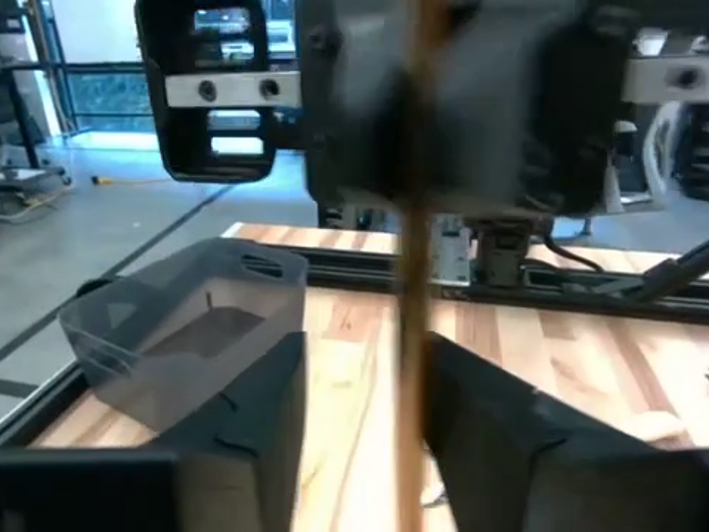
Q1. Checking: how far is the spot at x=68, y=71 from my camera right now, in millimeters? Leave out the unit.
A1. 4244

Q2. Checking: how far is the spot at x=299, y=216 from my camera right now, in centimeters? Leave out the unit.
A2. 313.3

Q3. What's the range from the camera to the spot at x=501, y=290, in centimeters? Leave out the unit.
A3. 54.7

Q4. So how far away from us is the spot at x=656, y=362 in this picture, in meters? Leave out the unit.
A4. 0.456

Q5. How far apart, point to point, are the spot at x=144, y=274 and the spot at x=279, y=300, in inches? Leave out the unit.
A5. 5.4

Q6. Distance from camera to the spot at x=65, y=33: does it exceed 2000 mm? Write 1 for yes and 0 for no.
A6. 1

